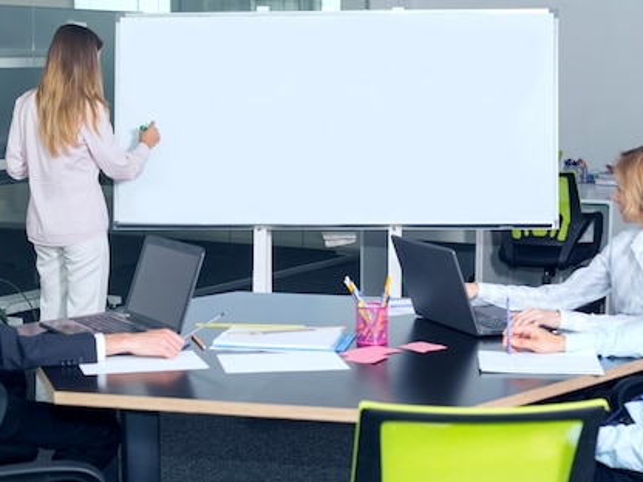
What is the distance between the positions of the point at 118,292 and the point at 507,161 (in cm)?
302

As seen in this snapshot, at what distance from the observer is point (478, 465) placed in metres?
1.94

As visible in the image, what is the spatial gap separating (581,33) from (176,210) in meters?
4.70

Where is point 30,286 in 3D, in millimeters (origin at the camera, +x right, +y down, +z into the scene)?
(-1649, 258, 6454)

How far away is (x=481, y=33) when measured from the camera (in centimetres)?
474

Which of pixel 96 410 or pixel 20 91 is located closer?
pixel 96 410

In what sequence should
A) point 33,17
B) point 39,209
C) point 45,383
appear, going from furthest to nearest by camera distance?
point 33,17, point 39,209, point 45,383

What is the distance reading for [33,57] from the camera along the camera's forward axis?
6195 mm

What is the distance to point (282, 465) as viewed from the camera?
4139 millimetres

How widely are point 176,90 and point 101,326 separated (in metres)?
1.79

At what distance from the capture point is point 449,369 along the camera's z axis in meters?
2.71

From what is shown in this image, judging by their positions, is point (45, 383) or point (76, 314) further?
point (76, 314)

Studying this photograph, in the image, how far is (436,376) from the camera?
2.66m

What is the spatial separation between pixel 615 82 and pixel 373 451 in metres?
6.96

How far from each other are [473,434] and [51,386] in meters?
1.09

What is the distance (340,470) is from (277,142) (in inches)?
55.9

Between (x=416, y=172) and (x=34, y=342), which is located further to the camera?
(x=416, y=172)

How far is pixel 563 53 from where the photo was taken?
28.1 ft

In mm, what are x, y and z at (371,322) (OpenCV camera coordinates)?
(129, 209, 2948)

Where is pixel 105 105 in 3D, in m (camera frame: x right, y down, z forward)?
(-0.86, -0.54, 4.55)

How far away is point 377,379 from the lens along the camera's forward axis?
263 cm

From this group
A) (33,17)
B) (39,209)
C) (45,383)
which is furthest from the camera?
(33,17)

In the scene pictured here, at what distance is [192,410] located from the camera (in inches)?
96.4
